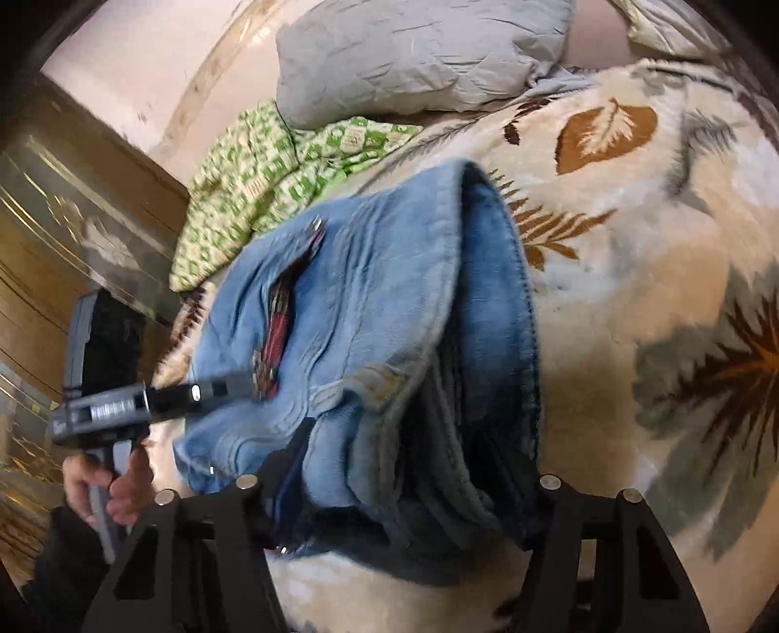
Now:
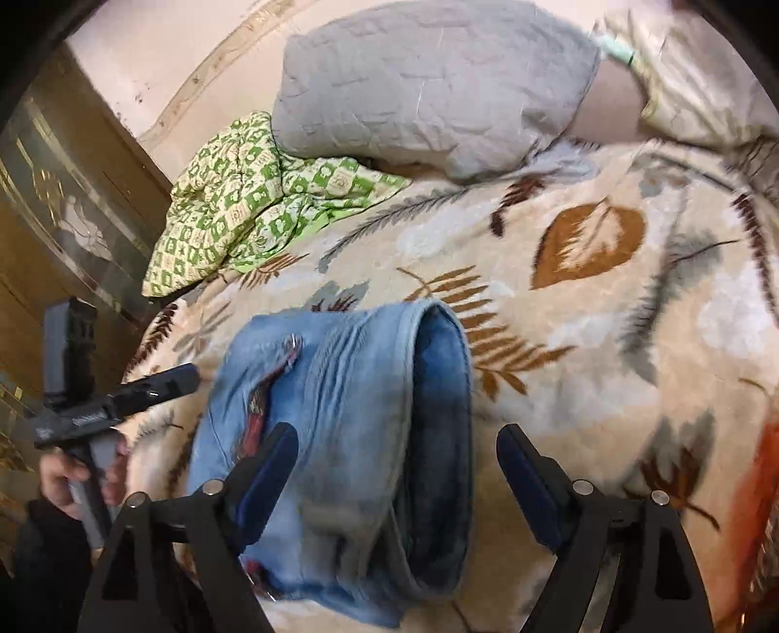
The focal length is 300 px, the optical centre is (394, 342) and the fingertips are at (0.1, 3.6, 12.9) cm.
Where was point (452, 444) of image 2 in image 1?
[506, 311]
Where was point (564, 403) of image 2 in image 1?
[622, 251]
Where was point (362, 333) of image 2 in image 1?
[394, 197]
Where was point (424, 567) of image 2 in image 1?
[482, 477]
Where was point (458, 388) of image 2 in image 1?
[505, 251]
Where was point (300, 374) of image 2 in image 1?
[324, 255]
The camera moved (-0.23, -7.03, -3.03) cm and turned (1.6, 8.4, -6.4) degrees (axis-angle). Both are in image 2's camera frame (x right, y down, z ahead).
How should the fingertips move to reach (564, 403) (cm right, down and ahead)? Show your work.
Match in image 1: (622, 251)
Lens distortion: too large to triangulate
Estimated depth ~ 16.7 cm
Right of the camera ~ 10.9 cm
Down from the camera ~ 3.9 cm
Offset = (right, down, depth) - fingertips = (10.9, 3.9, 16.7) - (0.1, 3.6, 12.9) = (10.8, 0.3, 3.8) cm
If I closed now, would that point be between the fingertips? no
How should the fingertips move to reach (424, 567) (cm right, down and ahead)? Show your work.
Match in image 1: (482, 477)
Lens distortion: too large to triangulate
Estimated depth ~ 13.6 cm
Right of the camera ~ 1.8 cm
Down from the camera ~ 12.9 cm
Offset = (right, down, depth) - fingertips = (1.8, 12.9, 13.6) - (0.1, 3.6, 12.9) = (1.7, 9.3, 0.7) cm
If I closed now, would that point be between the fingertips? no
